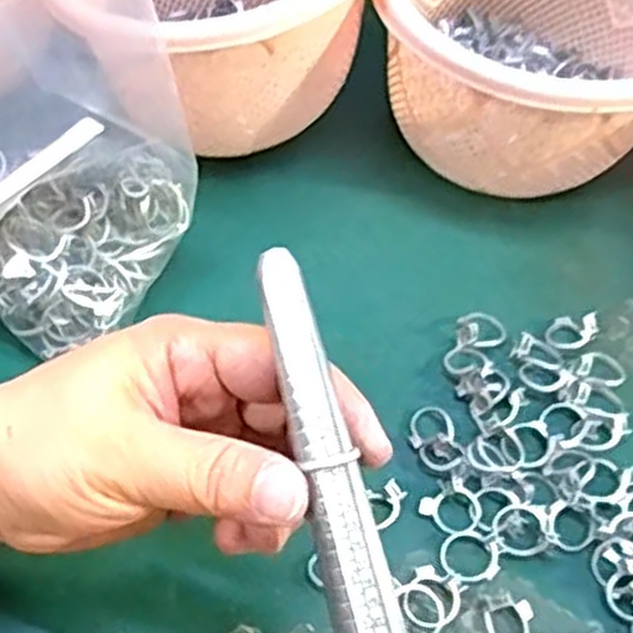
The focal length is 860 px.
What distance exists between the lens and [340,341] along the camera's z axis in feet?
1.234

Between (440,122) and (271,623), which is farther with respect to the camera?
(440,122)

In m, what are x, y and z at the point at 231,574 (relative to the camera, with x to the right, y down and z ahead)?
(-0.032, 0.096, 0.311)

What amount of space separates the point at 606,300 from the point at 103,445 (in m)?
0.260

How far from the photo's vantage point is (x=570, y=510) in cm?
33.7

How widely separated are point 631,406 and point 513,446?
5.6 centimetres

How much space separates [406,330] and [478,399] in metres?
0.044

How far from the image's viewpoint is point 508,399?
0.362m

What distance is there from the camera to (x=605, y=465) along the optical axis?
13.76 inches

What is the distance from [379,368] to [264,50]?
13.7cm

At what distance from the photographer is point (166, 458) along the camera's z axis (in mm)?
224

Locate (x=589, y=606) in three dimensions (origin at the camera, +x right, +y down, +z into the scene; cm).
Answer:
(9.7, 10.6, 32.0)

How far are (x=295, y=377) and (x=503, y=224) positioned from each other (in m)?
0.230

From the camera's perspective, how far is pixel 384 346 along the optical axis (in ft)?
1.241

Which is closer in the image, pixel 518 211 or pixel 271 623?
pixel 271 623

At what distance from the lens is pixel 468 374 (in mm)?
368

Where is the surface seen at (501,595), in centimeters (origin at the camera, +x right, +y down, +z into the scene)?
(6.5, 10.0, 31.2)

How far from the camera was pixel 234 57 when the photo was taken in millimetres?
354

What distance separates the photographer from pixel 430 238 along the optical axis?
16.41 inches

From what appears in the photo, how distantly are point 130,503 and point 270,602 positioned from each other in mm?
100
